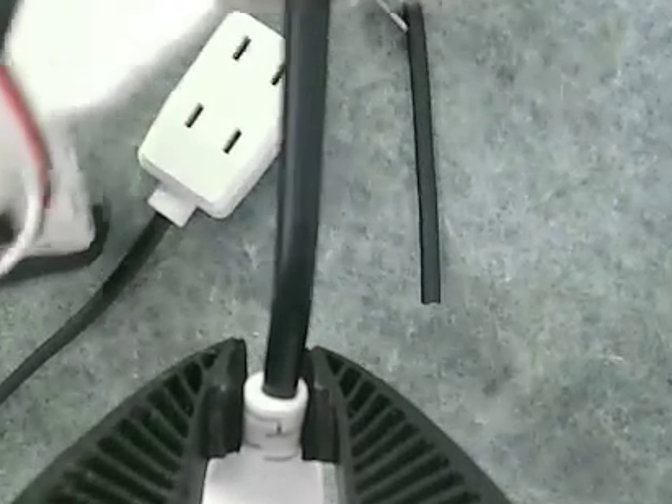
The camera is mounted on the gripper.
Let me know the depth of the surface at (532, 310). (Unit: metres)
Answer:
The surface at (532, 310) sits about 0.219 metres away.
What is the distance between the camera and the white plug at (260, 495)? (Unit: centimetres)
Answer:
It's roughly 12.7 centimetres from the lens.
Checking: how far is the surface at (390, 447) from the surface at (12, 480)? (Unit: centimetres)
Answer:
~14.0 centimetres
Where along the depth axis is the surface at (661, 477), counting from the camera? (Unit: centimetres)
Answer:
Its depth is about 22.0 centimetres.
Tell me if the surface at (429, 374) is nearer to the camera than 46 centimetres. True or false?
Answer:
True.
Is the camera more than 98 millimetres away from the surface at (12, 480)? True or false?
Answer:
True.
